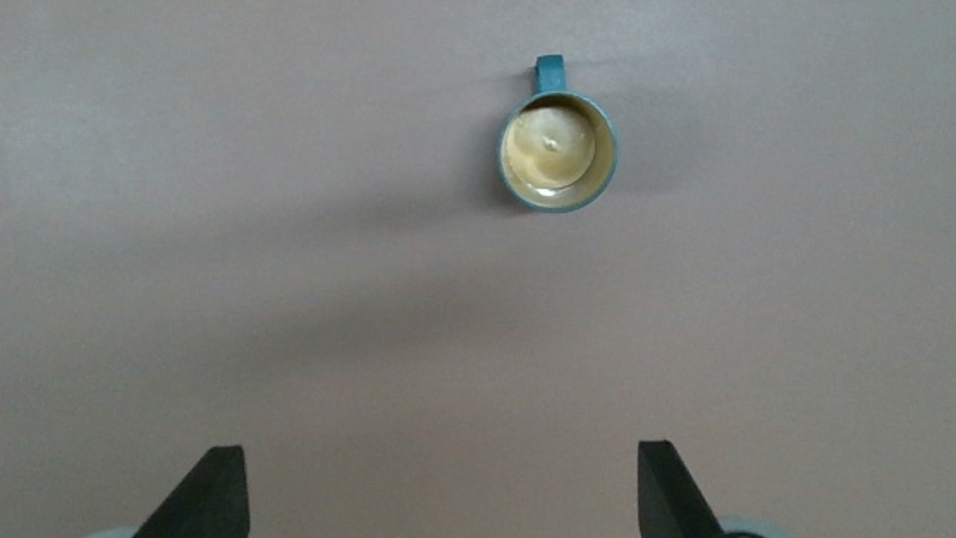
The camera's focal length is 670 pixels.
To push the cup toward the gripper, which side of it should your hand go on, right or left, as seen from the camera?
right

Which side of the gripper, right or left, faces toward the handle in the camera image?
right

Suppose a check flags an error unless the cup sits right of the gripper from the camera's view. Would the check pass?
yes

